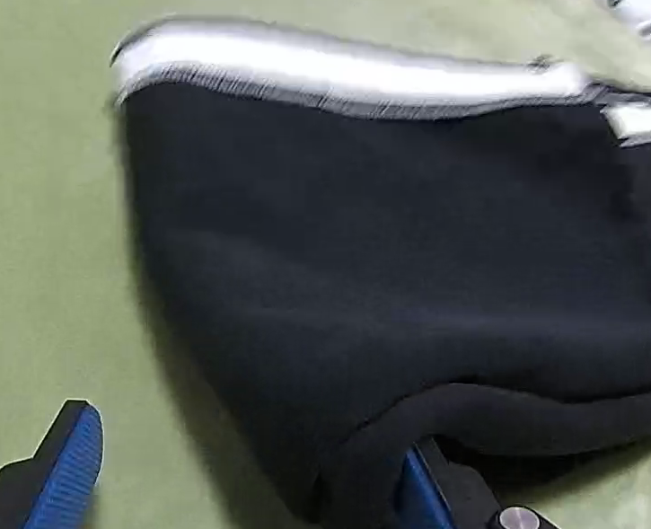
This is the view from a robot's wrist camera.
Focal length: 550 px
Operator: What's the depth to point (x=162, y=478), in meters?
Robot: 0.160
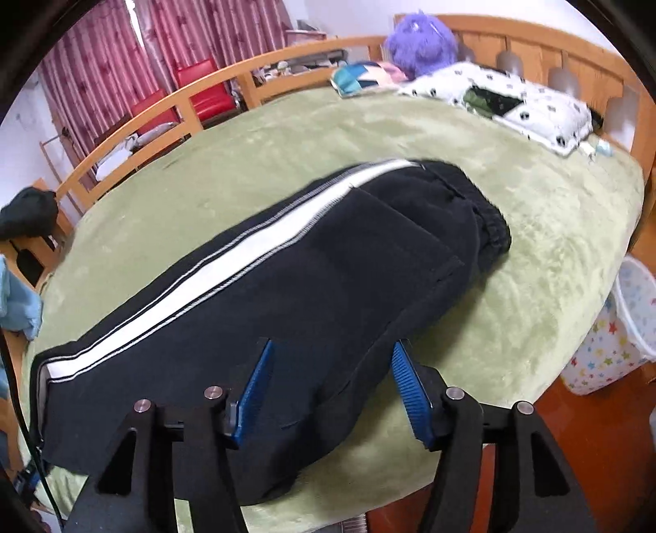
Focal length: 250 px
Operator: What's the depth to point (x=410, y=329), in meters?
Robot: 0.147
